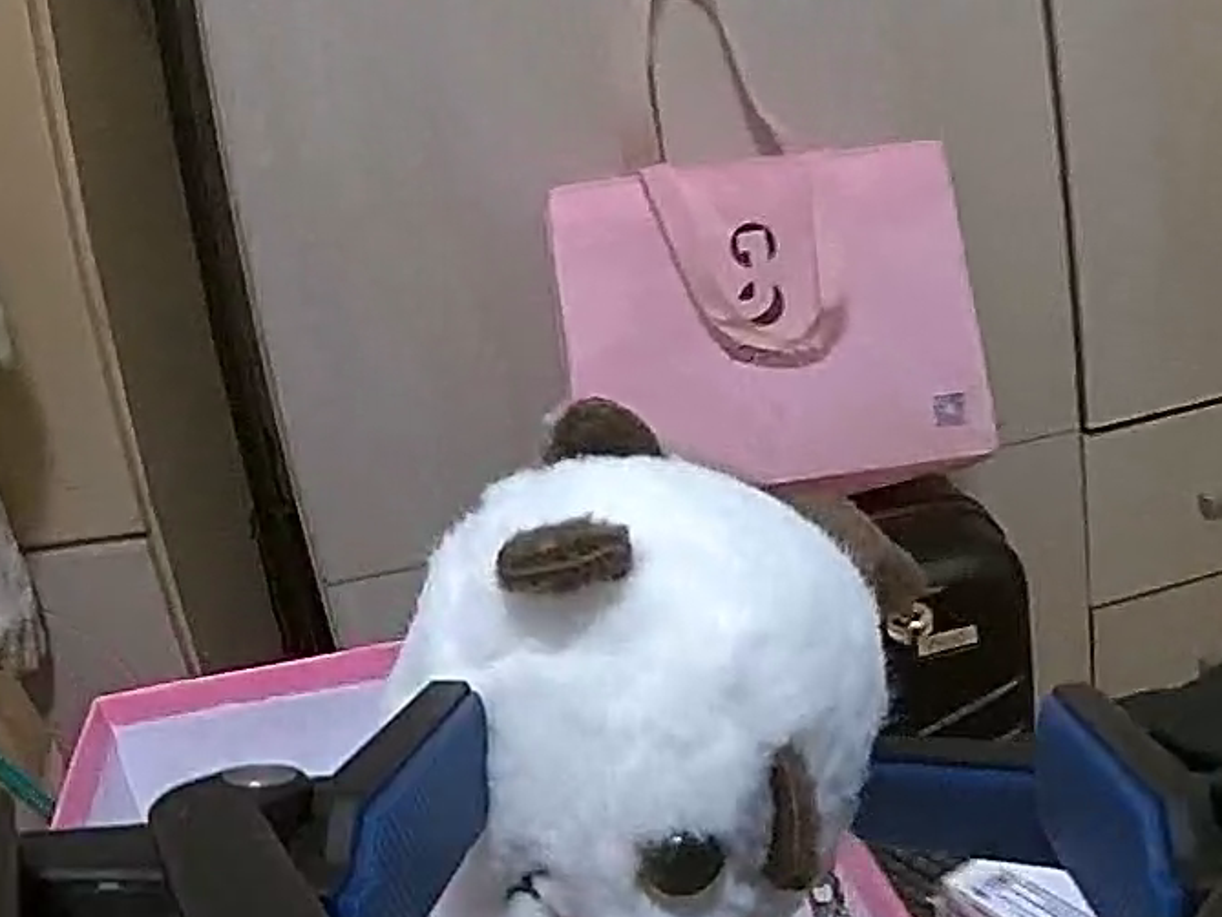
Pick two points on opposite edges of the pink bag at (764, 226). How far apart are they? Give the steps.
Real span ≈ 31.2 cm
Edges: (554, 263), (951, 194)
Span in pixels = sqrt((951 - 554)^2 + (263 - 194)^2) = 403 px
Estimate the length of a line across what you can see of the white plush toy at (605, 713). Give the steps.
Real span ≈ 5.9 cm
Edges: (404, 646), (856, 797)
Span in pixels = sqrt((856 - 404)^2 + (797 - 646)^2) = 477 px
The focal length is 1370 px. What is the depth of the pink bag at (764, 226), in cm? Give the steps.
Depth = focal length * real span / span in pixels = 1370 * 31.2 / 403 = 106.1 cm
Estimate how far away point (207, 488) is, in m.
1.301
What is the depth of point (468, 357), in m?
1.111
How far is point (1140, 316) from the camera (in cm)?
123.9
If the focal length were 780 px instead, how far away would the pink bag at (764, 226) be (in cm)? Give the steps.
Depth = focal length * real span / span in pixels = 780 * 31.2 / 403 = 60.4 cm
